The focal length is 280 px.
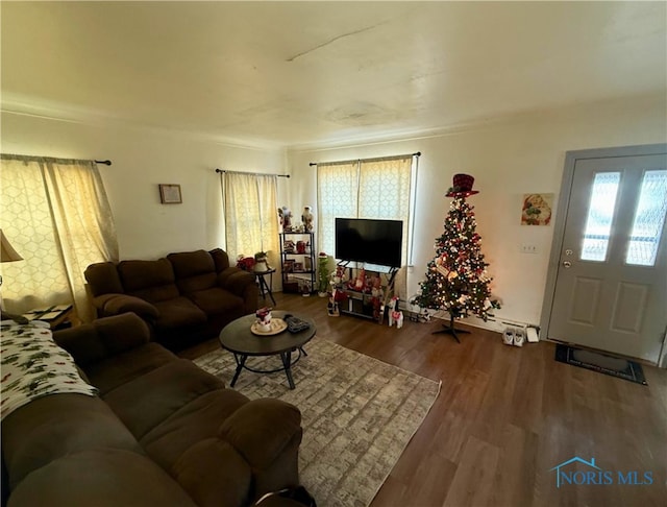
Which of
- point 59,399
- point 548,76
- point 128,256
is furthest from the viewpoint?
point 128,256

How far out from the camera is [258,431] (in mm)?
1226

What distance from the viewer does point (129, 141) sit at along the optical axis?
332 centimetres

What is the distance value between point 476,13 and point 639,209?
2.67 m

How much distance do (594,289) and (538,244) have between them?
0.68 m

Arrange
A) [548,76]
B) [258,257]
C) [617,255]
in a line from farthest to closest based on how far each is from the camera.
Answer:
1. [258,257]
2. [617,255]
3. [548,76]

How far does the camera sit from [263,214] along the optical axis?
4.72m

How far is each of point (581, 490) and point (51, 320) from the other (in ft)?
13.6

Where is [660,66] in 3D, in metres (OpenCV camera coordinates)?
(2.27, -1.30, 1.93)

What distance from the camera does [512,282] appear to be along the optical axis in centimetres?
335

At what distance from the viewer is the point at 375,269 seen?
4.02 m

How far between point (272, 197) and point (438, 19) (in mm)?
3803

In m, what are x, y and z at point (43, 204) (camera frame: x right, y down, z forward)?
(-2.91, -0.49, 2.78)

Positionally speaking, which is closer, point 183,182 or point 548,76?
point 548,76

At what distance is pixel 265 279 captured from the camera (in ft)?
16.1

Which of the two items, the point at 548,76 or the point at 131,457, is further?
the point at 548,76

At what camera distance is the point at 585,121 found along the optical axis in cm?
276

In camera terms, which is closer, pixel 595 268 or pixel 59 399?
pixel 59 399

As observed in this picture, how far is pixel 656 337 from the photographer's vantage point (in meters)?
2.71

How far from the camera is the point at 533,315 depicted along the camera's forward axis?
3.27m

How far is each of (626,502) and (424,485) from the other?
1.09 meters

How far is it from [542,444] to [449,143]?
3167 millimetres

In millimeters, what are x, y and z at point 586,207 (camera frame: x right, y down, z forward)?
(2599, -477, 2852)
